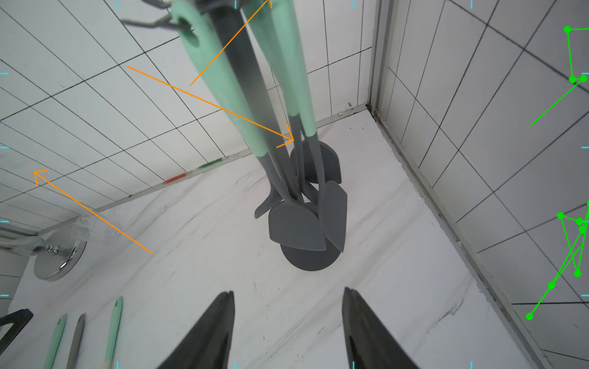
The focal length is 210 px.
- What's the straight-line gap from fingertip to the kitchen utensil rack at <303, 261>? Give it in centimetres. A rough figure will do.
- about 34 centimeters
